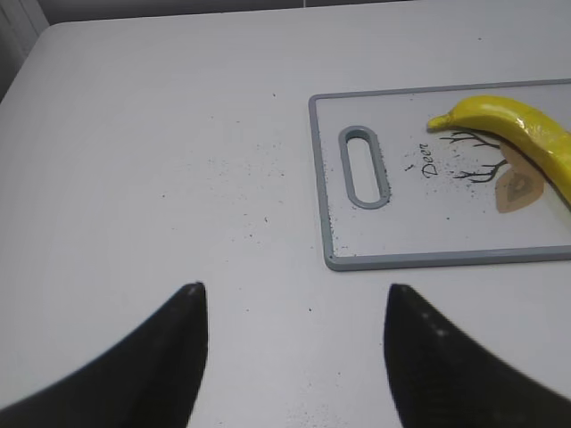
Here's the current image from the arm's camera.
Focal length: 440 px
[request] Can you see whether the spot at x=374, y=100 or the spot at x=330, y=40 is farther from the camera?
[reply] The spot at x=330, y=40
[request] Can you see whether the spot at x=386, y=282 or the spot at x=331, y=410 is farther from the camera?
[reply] The spot at x=386, y=282
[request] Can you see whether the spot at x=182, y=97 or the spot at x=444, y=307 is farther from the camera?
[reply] The spot at x=182, y=97
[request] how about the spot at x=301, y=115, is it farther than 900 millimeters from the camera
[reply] No
